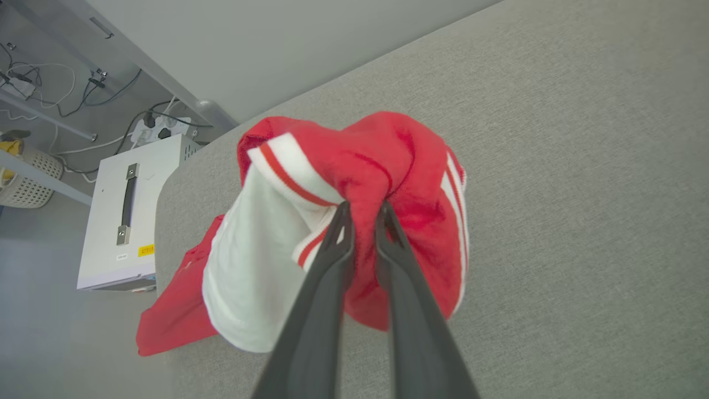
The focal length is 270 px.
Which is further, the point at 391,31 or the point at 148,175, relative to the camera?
the point at 148,175

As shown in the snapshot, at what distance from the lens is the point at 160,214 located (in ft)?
1.203

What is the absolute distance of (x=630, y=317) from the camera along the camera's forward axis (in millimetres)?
203

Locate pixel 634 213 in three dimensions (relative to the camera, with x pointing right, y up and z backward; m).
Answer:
(0.243, -0.021, -0.222)

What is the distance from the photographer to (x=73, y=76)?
1.201 metres

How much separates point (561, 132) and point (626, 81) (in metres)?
0.094

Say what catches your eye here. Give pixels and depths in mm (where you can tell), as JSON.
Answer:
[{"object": "handle", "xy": [124, 213], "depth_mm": 604}, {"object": "white sleeve", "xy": [249, 266]}]

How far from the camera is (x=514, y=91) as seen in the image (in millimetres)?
285

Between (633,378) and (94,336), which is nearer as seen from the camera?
(633,378)

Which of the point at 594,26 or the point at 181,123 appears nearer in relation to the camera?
the point at 594,26

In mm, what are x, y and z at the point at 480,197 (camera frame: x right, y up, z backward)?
(120, -7, -254)

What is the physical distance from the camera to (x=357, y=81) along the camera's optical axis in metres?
0.355

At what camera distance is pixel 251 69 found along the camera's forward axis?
0.541 metres

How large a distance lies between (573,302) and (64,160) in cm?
152.3

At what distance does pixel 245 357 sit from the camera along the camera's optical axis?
0.258m

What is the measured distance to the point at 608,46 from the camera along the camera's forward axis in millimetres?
282

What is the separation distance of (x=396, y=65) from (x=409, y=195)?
297mm

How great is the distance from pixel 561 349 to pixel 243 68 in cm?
62.4
